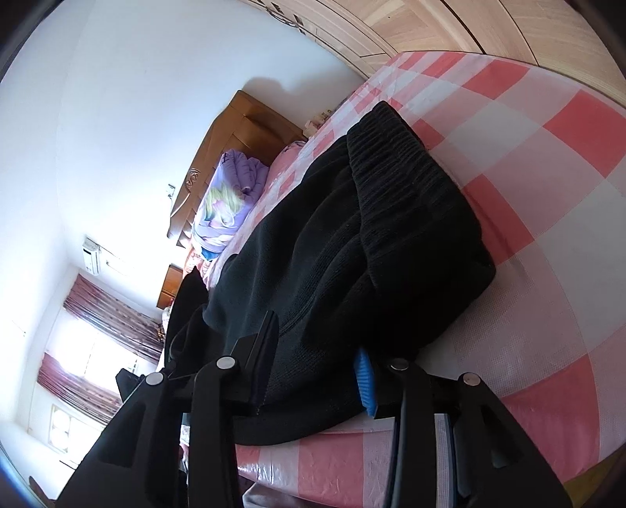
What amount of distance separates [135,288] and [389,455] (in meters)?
4.706

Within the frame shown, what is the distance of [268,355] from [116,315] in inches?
202.63

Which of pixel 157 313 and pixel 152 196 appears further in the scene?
pixel 157 313

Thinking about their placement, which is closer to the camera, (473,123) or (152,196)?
(473,123)

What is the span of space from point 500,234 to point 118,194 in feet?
10.540

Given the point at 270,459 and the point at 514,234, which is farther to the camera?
the point at 270,459

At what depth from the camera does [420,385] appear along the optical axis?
0.208ft

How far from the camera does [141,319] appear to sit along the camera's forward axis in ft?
12.368

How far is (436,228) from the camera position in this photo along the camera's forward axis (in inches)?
3.34

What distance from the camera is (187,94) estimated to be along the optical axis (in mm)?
1414

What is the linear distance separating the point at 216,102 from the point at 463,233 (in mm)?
2058

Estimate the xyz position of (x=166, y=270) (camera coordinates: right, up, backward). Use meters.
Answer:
(-2.167, -0.156, -3.032)

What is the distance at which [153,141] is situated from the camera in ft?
5.524

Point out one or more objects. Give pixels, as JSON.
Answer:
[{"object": "ribbed waistband", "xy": [395, 172]}]

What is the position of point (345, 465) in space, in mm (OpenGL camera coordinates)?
(17, -115, -96)

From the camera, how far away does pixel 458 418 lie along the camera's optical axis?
50 mm

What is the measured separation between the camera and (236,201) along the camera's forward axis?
4.371 ft

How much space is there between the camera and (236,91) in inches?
56.85
